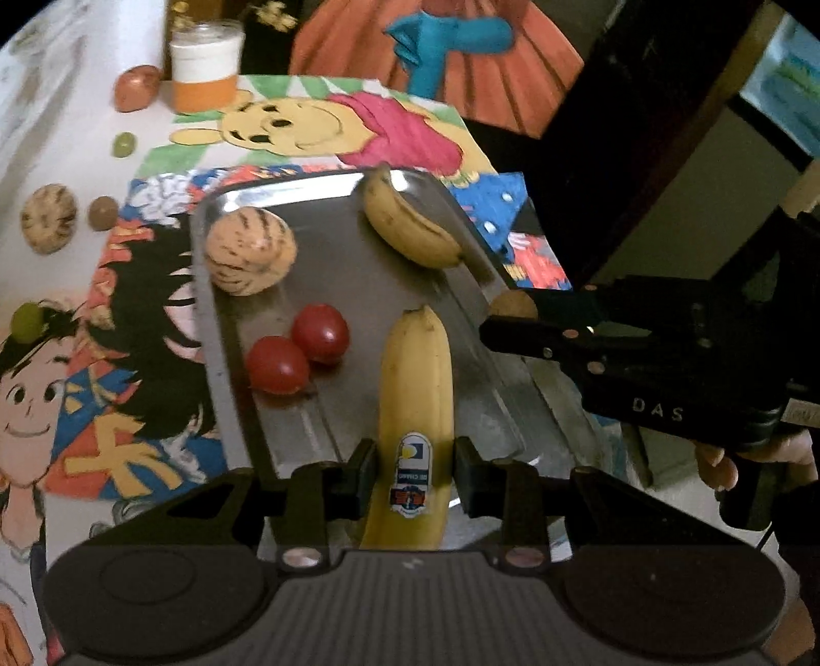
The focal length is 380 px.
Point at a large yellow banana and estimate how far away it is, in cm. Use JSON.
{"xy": [411, 491], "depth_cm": 13.5}
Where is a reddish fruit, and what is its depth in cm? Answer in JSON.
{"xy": [320, 331], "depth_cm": 19.2}
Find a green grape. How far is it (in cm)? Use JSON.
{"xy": [123, 142], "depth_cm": 24.7}
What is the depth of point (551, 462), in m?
0.213
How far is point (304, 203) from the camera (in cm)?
27.3
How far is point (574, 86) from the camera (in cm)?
66.0
